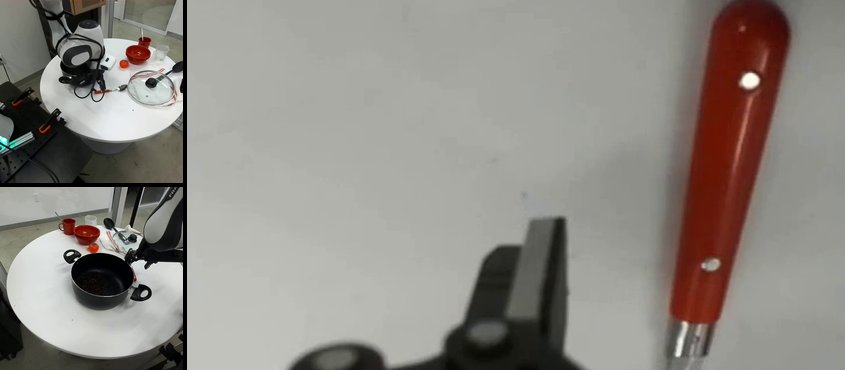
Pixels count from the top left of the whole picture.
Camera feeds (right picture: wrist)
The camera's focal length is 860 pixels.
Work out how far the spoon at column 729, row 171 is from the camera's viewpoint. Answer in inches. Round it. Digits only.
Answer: 8
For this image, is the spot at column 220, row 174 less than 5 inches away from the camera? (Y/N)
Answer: N
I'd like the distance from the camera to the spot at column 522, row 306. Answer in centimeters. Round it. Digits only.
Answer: 13
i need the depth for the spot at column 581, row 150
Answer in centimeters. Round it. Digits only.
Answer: 21
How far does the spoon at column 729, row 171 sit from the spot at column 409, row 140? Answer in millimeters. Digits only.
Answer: 76
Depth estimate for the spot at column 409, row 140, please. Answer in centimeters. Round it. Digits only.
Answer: 21
